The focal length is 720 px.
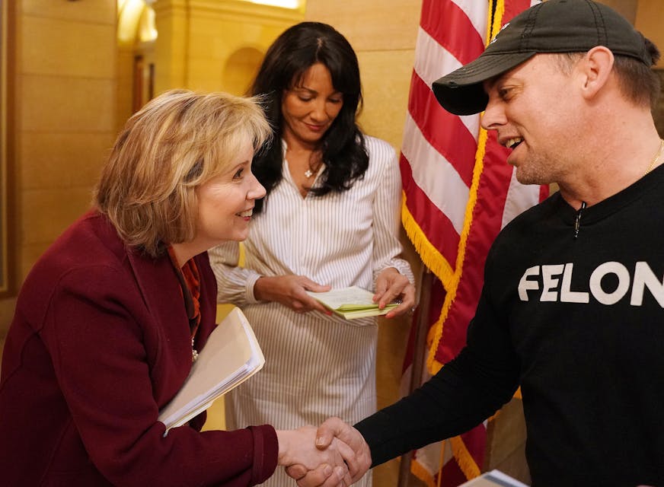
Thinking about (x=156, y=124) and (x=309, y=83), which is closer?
(x=156, y=124)

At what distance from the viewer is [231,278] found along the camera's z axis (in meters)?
2.59

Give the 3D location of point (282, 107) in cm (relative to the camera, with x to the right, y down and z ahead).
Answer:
(-18, -50, 262)

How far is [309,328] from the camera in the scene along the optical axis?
2566 mm

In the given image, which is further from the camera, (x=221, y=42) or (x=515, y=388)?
(x=221, y=42)

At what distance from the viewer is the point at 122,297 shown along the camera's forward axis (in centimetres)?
145

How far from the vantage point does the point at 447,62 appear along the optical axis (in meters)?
2.69

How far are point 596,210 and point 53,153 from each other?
6.01 metres

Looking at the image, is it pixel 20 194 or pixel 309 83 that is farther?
pixel 20 194

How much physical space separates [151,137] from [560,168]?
2.94ft

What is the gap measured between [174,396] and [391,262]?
4.07 ft

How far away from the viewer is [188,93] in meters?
1.70

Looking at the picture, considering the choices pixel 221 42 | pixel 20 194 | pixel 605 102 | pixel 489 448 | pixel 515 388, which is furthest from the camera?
pixel 221 42

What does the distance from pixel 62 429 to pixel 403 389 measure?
187cm

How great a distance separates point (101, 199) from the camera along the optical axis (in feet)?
5.43

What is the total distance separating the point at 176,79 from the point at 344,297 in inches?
291

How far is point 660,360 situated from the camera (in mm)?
1376

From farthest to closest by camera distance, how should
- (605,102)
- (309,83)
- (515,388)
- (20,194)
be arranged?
(20,194), (309,83), (515,388), (605,102)

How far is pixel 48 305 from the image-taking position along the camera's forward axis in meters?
1.42

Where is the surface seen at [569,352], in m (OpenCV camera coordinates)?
(0.50, 0.23, 1.51)

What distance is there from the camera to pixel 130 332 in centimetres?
146

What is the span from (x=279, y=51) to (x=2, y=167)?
4522mm

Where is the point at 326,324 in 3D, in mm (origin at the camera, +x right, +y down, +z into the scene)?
(-21, 291, 2572)
